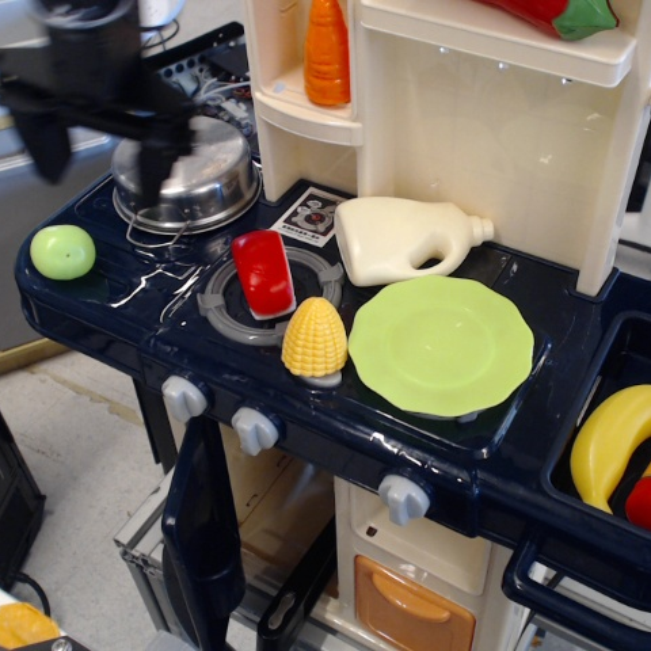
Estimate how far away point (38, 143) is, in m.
0.410
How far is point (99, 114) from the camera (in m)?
0.402
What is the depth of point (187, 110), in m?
0.390
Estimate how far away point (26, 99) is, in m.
0.394
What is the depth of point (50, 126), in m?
0.420
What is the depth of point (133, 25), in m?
0.381
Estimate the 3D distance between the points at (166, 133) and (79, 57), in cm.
5.1
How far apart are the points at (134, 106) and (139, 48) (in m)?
0.033
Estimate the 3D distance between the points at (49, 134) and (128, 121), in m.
0.046
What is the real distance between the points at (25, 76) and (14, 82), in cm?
1.4
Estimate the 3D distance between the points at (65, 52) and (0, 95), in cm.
6.0
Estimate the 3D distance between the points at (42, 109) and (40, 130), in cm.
1.1
